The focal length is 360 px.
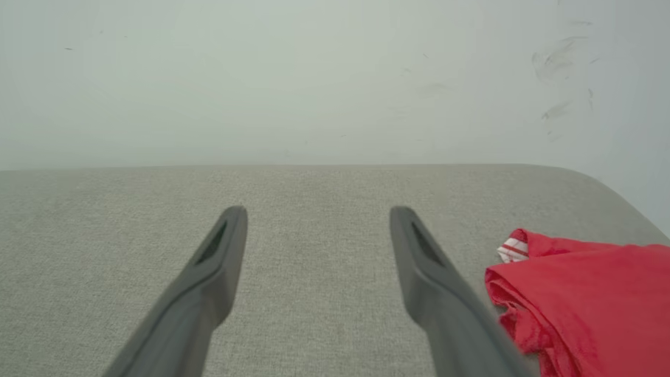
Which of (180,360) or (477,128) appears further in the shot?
(477,128)

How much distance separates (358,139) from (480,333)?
2.043 ft

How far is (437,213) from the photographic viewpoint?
40.5cm

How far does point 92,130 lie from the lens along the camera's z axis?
0.695 metres

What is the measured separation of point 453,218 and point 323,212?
14.1 centimetres

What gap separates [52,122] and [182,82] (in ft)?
0.999

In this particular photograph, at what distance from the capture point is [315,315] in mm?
285

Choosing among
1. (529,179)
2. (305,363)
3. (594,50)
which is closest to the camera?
(305,363)

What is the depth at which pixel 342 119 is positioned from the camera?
0.662 m

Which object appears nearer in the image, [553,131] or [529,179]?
[529,179]

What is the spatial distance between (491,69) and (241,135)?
452 mm

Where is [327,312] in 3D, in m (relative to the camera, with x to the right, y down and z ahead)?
(-0.006, 0.099, 0.287)

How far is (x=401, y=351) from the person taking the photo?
261 millimetres

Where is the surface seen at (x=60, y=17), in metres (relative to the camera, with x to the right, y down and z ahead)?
(-0.474, -0.297, 0.592)

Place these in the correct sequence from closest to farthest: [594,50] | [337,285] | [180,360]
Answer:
[180,360], [337,285], [594,50]

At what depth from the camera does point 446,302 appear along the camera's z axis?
0.249 ft

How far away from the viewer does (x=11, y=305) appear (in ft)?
0.963

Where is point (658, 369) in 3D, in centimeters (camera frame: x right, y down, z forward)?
(19.7, 11.0, 21.9)

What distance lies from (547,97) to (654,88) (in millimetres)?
170

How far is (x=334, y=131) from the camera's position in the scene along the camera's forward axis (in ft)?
2.213

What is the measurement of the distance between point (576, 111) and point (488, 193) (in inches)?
12.80

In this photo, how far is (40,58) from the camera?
628 millimetres

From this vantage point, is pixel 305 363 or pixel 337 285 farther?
pixel 337 285
